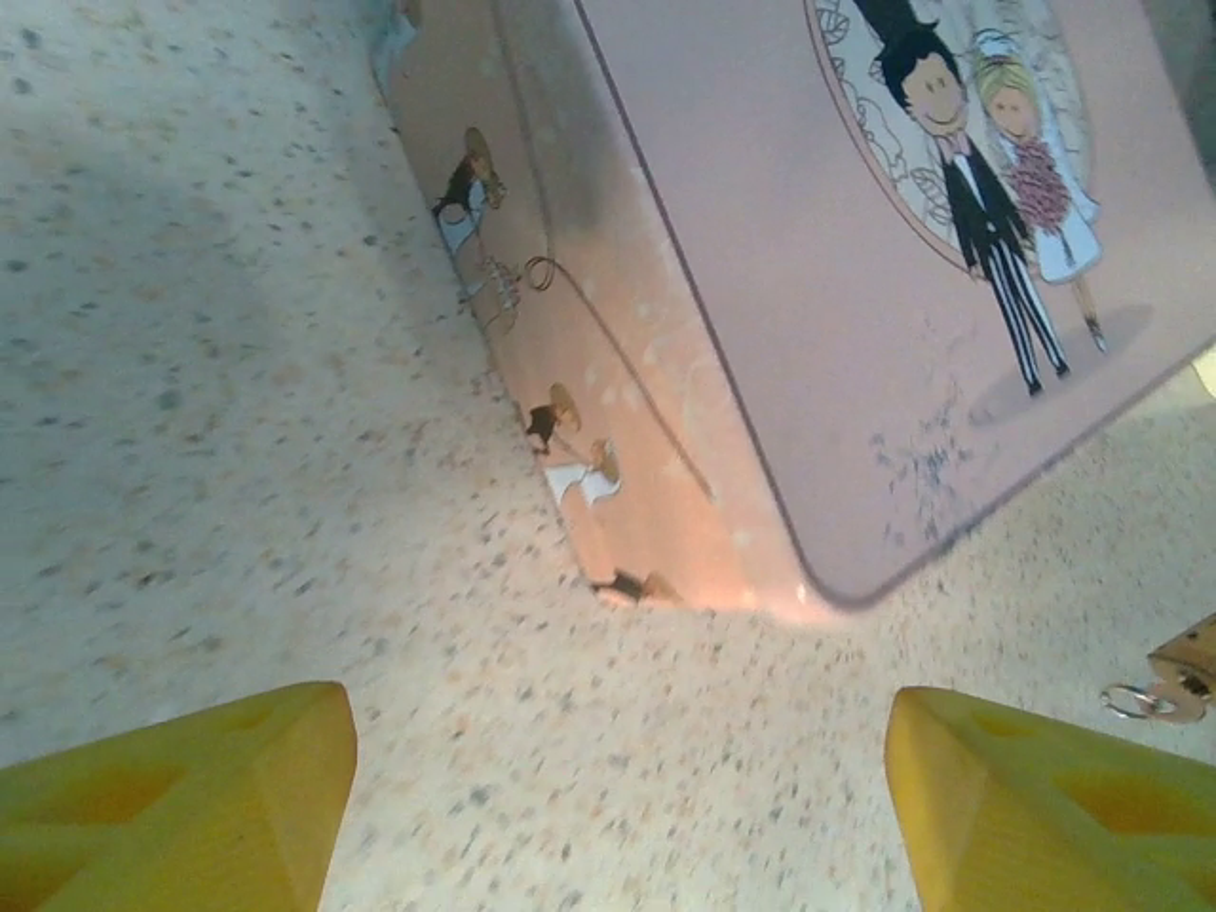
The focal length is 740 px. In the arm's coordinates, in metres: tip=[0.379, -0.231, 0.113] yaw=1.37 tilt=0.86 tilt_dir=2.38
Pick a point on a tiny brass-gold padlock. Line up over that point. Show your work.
Tiny brass-gold padlock: pixel (1182, 667)
Where the gripper would land: (400, 676)
Gap right in the image: about 0.196 m
Gap up in the image: about 0.002 m
Image right, in the arm's axes = (cos(yaw), sin(yaw)) = (cos(1.37), sin(1.37)) = (0.199, 0.980)
Image up, in the arm's axes = (-sin(yaw), cos(yaw)) = (-0.980, 0.199)
Move = gap right * image right + gap up * image up = 0.196 * (0.199, 0.980) + 0.002 * (-0.980, 0.199) = (0.037, 0.192) m
New position = tip + move = (0.379, -0.231) + (0.037, 0.192) = (0.416, -0.039) m
Length of the move = sqrt(0.037^2 + 0.192^2) = 0.196 m
Lined up before the move (within 0.02 m)? 0.196 >= 0.02, so no
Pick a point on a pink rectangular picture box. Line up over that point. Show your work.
Pink rectangular picture box: pixel (855, 284)
Where the gripper would land: (400, 676)
Gap right in the image: about 0.065 m
Gap up in the image: about 0.082 m
Image right, in the arm's axes = (cos(yaw), sin(yaw)) = (cos(1.37), sin(1.37)) = (0.199, 0.980)
Image up, in the arm's axes = (-sin(yaw), cos(yaw)) = (-0.980, 0.199)
Move = gap right * image right + gap up * image up = 0.065 * (0.199, 0.980) + 0.082 * (-0.980, 0.199) = (-0.067, 0.080) m
New position = tip + move = (0.379, -0.231) + (-0.067, 0.080) = (0.312, -0.151) m
Length of the move = sqrt((-0.067)^2 + 0.080^2) = 0.104 m
Lined up before the move (within 0.02 m)? 0.104 >= 0.02, so no
